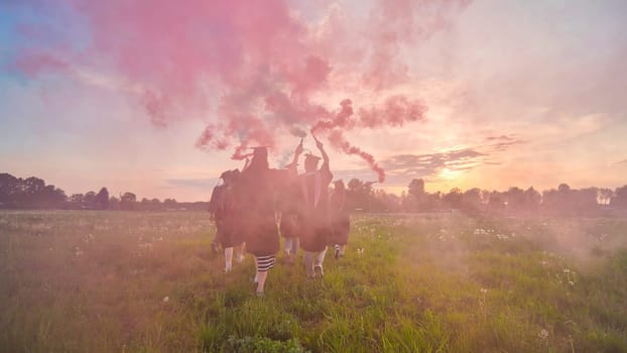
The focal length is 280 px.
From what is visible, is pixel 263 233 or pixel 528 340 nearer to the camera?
pixel 528 340

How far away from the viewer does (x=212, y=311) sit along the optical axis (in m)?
5.62

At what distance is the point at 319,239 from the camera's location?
7.59 metres

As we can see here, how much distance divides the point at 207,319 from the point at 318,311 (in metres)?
2.09

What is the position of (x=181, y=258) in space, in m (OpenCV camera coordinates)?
(-4.67, 2.92, 9.95)

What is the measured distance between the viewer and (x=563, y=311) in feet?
18.5

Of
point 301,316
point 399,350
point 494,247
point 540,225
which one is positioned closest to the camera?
point 399,350

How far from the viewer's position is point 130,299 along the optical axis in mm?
6125

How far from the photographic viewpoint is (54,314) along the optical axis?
4879 mm

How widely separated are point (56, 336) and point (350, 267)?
6.86m

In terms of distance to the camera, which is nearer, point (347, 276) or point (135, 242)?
point (347, 276)

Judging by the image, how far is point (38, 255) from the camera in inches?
381

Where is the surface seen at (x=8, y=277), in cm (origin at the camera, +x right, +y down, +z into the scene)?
(-776, 258, 713)

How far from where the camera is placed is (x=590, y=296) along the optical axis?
21.0 feet

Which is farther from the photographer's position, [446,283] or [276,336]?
[446,283]

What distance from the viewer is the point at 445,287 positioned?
6.59 metres

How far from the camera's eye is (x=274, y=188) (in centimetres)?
712

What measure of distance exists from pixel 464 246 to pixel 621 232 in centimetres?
1891

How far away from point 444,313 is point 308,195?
418 cm

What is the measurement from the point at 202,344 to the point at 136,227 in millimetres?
22034

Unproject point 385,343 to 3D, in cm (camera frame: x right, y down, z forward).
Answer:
(103, 239, 401)

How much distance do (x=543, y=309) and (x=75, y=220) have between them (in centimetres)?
3696

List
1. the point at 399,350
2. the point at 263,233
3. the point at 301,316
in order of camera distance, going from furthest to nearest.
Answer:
the point at 263,233 → the point at 301,316 → the point at 399,350
